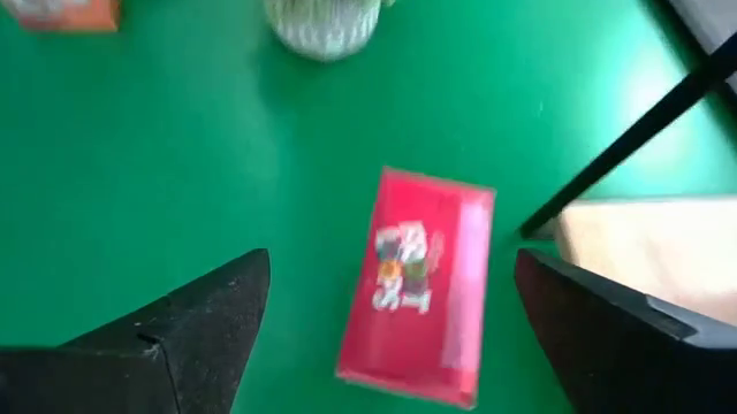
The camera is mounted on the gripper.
How far the fingers are from the patterned pot at pixel (324, 28) in millimetres? Roughly is fine.
225mm
How far off is the orange box at pixel (75, 17) from the hand's fingertips in millimetres? Roughly is fine.
351mm
